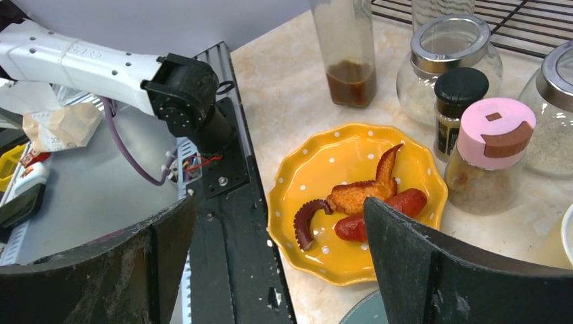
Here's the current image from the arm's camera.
(1) Where, left or right, would the pink lid be in a top-bottom flipped copy of the picture?
A) left B) right
Solution: B) right
(2) If this photo were printed as a transparency, would the pink lid appear on the left or right when viewed face-down?
A) left B) right
Solution: A) left
